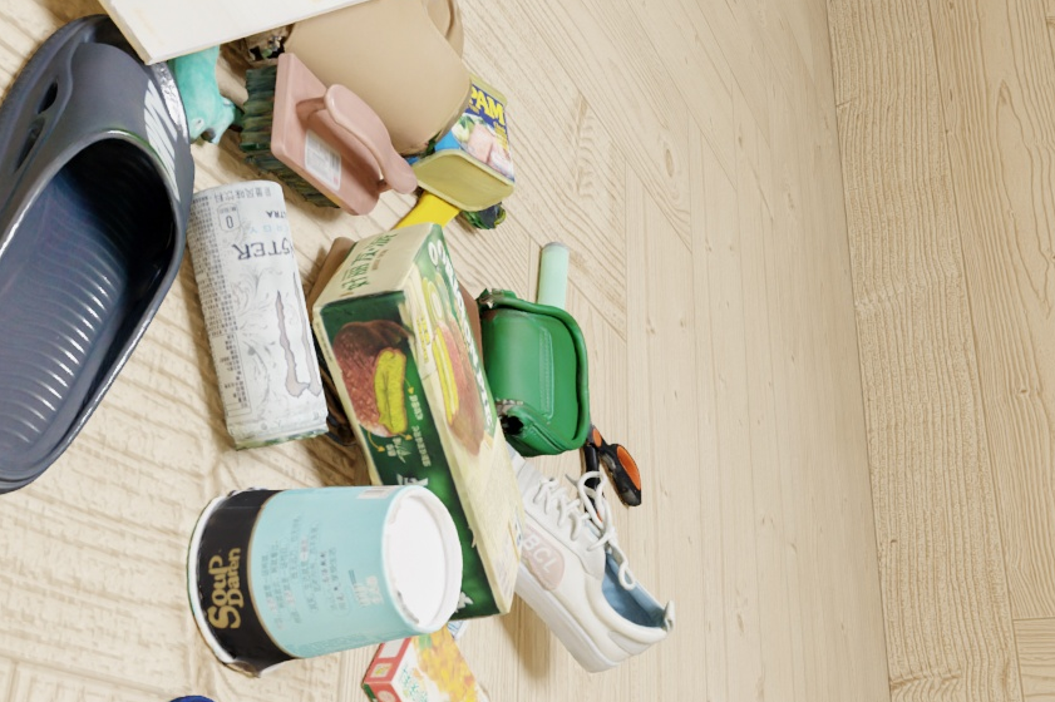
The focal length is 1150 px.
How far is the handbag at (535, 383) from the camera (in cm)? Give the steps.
Edges: (511, 292), (528, 457)
True span across the view ≈ 13.8 cm
Span in the image = sqrt((528 - 511)^2 + (457 - 292)^2) = 166 px
Distance from the camera = focal length * true span / span in the image = 1150 * 13.8 / 166 = 95.6 cm
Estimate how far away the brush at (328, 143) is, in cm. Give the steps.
Edges: (245, 81), (416, 188)
True span across the view ≈ 12.8 cm
Span in the image = sqrt((416 - 245)^2 + (188 - 81)^2) = 202 px
Distance from the camera = focal length * true span / span in the image = 1150 * 12.8 / 202 = 72.9 cm
